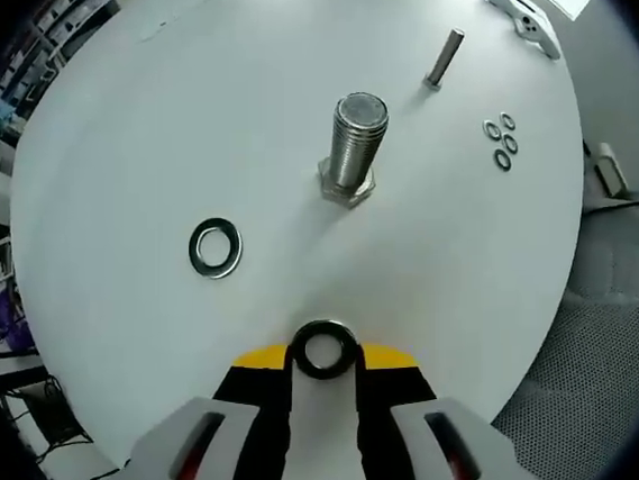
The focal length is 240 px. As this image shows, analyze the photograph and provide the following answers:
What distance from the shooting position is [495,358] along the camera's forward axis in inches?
4.76

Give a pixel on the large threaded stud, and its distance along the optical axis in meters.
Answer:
(353, 145), 0.085 meters

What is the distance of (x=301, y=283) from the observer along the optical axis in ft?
0.427

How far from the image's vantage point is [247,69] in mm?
154

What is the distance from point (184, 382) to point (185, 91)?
228mm

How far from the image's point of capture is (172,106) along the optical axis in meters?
0.151

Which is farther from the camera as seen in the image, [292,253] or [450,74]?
[450,74]

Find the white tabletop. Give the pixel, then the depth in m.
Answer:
[171,115], 0.149 m

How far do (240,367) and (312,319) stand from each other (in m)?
0.056

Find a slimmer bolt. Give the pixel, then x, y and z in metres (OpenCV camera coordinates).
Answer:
(443, 57), at (0.089, -0.132, 0.117)

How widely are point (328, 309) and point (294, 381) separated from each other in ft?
0.161

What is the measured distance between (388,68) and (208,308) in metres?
0.222

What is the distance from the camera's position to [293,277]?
13.1 centimetres

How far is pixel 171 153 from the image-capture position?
0.143m

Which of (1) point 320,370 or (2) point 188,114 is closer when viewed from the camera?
(1) point 320,370

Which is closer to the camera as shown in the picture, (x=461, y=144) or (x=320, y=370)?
(x=320, y=370)

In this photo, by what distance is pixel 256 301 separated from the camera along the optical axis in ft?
0.423

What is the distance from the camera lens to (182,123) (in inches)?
5.80

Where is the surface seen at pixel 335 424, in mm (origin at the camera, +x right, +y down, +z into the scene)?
(10, 116, 117)

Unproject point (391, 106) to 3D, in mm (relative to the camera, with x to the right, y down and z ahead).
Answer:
(52, -96, 147)
